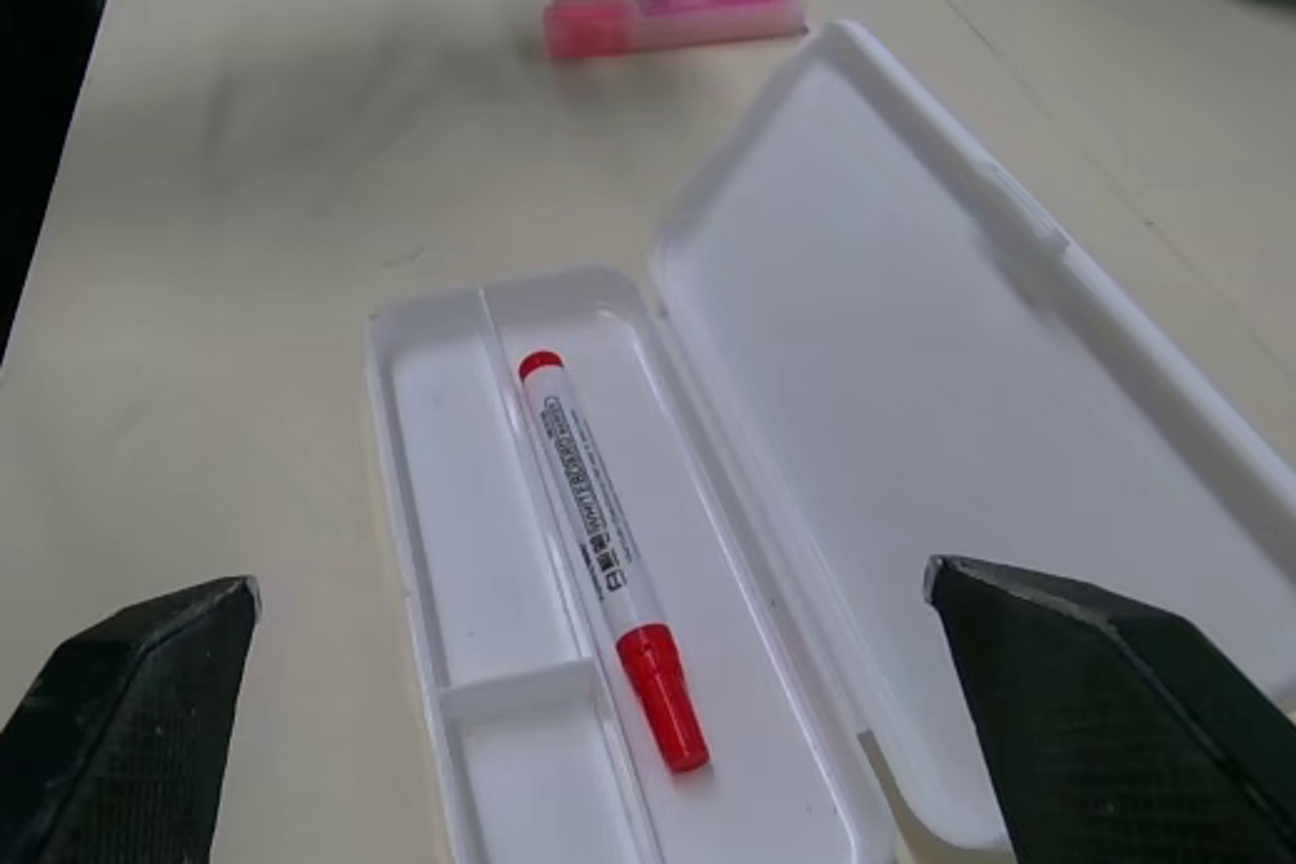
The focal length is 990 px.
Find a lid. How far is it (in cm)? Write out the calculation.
Location: (910, 358)
Endpoints: (765, 544), (1138, 312)
Size in the image = √((1138 - 765)² + (544 - 312)²) = 439 px
Real size ≈ 9.4 cm
Distance = focal length · real size / size in the image = 990 · 9.4 / 439 = 21.2 cm
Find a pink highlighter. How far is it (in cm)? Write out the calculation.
Location: (583, 28)
Endpoints: (544, 30), (803, 10)
Size in the image = √((803 - 544)² + (30 - 10)²) = 260 px
Real size ≈ 11.0 cm
Distance = focal length · real size / size in the image = 990 · 11.0 / 260 = 41.9 cm
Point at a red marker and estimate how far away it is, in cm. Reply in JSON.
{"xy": [645, 645], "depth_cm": 22.2}
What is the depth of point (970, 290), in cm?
20.5
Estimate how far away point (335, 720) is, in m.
0.23
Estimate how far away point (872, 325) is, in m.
0.23
